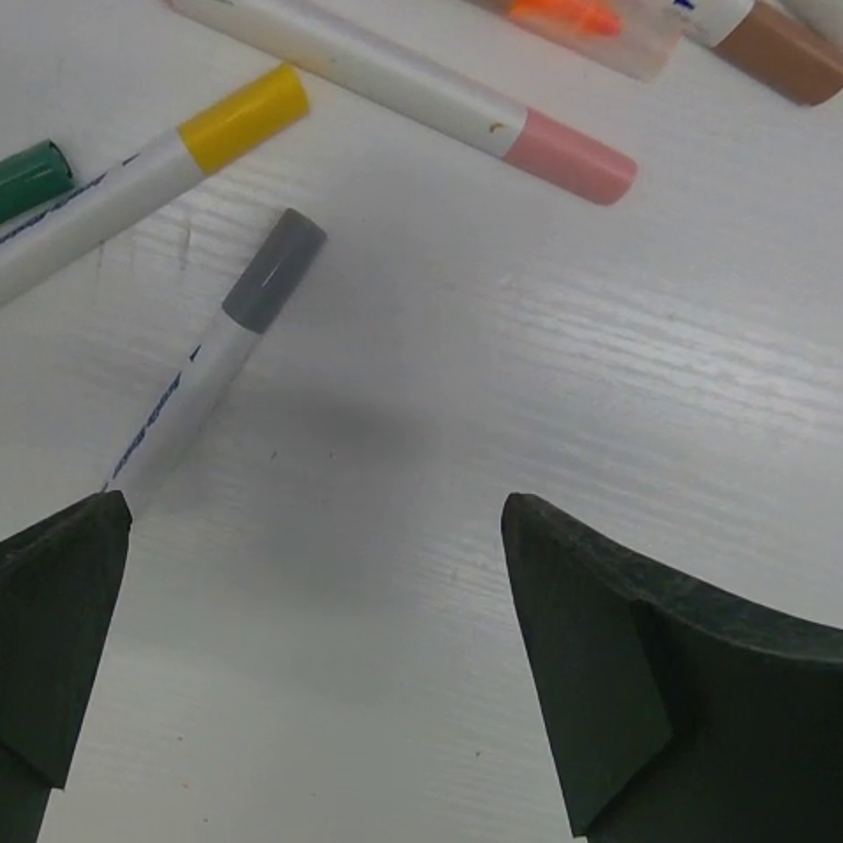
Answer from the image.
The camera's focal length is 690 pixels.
am i left of the orange-ended pen seen at <621, 32>
Answer:
Yes.
what sideways move puts the gripper in line with the white pen seen at <268, 283>? Use a full sentence.
Answer:
The side-to-side move that centers the gripper on the white pen seen at <268, 283> is 0.5 inches left.
Along the gripper's pointing direction, how far is the fingertip plane from the white pen seen at <268, 283>? Use a full sentence.
Answer:
In the gripper's forward direction, the gap from the tips to the white pen seen at <268, 283> measures 2.2 inches.
How far apart sideways are the gripper tips and the green cap, and in what direction? Use a full sentence.
Answer:
To be in line with the green cap, the fingertips should slide 2.6 inches left.
